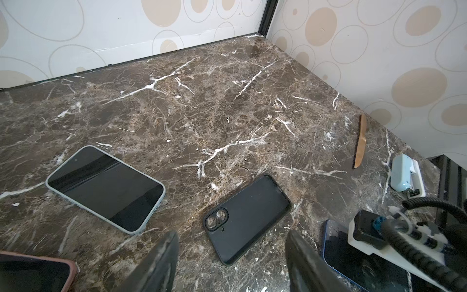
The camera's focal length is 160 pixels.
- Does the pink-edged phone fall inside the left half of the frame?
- yes
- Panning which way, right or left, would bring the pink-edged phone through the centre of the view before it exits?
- left
